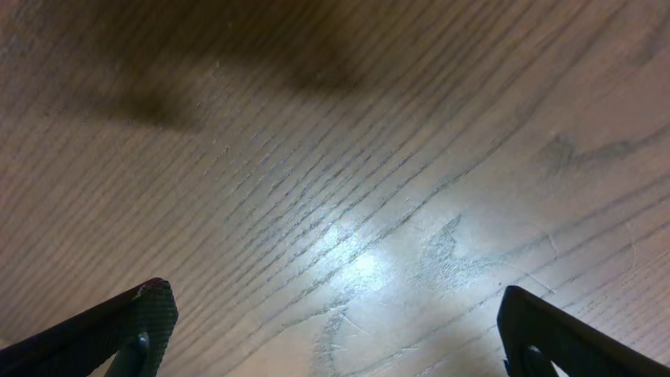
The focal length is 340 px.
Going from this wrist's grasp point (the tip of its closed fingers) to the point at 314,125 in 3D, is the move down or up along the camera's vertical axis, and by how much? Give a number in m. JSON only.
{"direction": "up", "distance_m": 0.061}

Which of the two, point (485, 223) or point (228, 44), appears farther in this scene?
point (485, 223)

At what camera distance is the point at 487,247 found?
172 mm

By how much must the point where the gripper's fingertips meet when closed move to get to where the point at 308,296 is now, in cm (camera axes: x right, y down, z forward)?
(-1.2, 2.2, 8.1)

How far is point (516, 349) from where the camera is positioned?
0.086m

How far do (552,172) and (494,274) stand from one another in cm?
5.9

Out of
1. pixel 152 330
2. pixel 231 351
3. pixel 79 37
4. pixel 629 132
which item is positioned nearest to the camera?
pixel 152 330

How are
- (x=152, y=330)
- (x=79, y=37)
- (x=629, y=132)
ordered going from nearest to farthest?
(x=152, y=330) < (x=79, y=37) < (x=629, y=132)

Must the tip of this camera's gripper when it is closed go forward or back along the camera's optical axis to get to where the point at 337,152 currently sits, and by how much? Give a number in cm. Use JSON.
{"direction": "forward", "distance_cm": 5.4}

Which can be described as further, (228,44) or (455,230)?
(455,230)

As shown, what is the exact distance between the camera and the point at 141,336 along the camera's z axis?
83 millimetres

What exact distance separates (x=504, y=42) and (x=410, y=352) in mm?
165

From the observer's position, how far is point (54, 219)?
152 millimetres

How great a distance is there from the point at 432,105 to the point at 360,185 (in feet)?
0.153

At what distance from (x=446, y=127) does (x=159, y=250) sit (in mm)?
144

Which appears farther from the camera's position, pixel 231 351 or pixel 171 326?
pixel 231 351

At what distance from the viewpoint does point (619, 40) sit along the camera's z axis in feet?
0.457

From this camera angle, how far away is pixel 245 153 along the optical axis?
0.147 meters

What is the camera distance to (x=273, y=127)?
0.470 feet

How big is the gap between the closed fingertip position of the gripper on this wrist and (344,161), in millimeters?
73

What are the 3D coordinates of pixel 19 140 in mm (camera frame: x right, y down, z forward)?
(-129, -19, 139)

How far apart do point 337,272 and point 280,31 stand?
113mm

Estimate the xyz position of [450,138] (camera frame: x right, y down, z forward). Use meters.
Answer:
(0.053, -0.021, 0.150)

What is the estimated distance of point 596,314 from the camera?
19.2cm

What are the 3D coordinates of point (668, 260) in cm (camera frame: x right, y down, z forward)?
(18.1, 3.9, 18.1)

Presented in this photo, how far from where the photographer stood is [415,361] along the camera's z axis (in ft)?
0.644

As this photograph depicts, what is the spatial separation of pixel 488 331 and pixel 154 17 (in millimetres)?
223
